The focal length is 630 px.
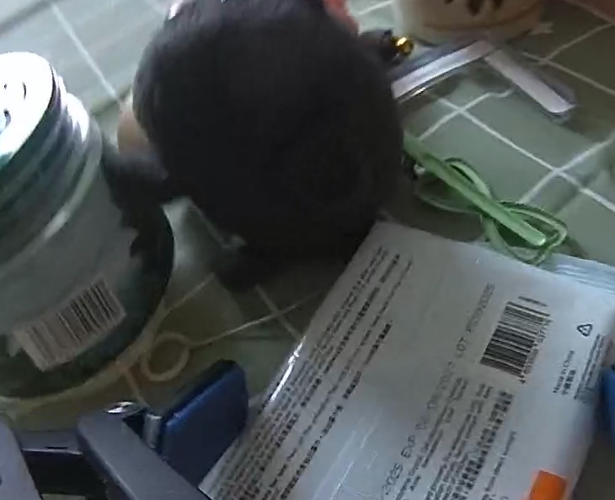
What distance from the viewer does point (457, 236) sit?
18.9cm

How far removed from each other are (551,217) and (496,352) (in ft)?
0.200

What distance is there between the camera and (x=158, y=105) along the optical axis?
0.508 feet

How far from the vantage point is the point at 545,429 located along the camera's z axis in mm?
128

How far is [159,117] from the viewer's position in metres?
0.156

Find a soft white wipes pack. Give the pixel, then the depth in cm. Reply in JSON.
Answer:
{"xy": [419, 391], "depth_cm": 14.4}

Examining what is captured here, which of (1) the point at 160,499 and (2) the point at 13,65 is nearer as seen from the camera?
(1) the point at 160,499

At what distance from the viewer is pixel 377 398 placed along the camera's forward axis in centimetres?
14.6

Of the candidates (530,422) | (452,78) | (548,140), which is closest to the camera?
(530,422)

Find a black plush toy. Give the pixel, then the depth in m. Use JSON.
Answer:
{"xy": [267, 130], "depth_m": 0.154}

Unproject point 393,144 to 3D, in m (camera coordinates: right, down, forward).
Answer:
(0.025, -0.030, 0.180)

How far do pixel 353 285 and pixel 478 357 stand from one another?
42 mm

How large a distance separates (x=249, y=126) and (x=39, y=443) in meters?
0.093

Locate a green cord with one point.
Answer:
[486, 206]

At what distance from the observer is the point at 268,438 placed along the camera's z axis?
146 mm

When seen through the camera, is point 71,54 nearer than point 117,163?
No

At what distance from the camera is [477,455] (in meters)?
0.130

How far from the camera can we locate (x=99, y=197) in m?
0.160

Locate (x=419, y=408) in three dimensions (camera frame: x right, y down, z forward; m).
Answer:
(0.025, 0.037, 0.141)

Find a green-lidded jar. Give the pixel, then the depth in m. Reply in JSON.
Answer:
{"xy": [14, 239], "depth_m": 0.142}

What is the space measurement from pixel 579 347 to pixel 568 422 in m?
0.019
